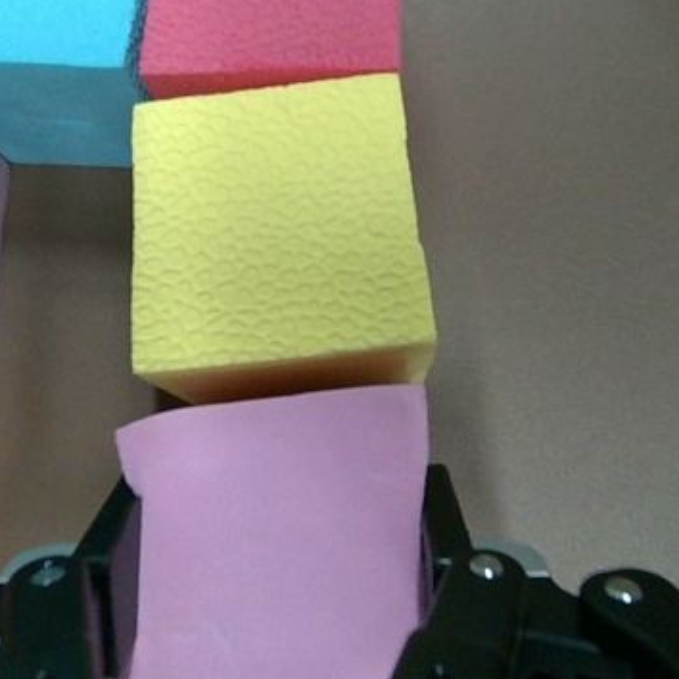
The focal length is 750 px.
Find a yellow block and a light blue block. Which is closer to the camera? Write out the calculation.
Yellow block: pixel (279, 275), depth ≈ 14.6 cm
Light blue block: pixel (18, 23), depth ≈ 17.7 cm
Compare the depths: 14.6 < 17.7
Closer to the camera: yellow block
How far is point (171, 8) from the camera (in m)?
0.174
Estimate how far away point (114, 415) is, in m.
0.202
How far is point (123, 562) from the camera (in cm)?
13.2
